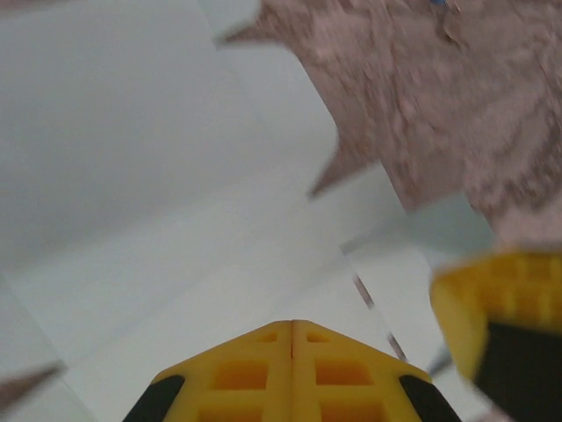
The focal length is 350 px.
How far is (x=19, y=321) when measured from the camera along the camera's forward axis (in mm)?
145

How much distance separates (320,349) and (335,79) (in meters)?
0.190

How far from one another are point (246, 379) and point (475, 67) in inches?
12.04

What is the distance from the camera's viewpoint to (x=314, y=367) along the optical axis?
68 mm

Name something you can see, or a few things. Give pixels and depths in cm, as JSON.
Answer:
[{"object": "paper box", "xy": [176, 176], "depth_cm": 17.7}]

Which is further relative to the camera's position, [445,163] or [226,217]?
[445,163]

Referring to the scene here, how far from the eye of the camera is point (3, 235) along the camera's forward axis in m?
0.145

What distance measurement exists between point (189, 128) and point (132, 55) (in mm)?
45

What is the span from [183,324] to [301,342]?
0.370 feet

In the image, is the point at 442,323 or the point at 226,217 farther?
the point at 226,217

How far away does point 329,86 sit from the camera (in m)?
0.220

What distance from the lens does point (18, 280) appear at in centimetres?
14.6

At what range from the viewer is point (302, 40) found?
0.215m

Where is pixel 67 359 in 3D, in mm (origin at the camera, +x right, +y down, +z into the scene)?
(-96, 65, 150)

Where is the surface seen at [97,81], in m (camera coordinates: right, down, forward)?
(-0.091, -0.063, 0.166)

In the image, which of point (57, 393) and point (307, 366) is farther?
point (57, 393)

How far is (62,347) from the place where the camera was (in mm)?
150

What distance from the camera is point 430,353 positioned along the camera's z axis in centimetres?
23.2
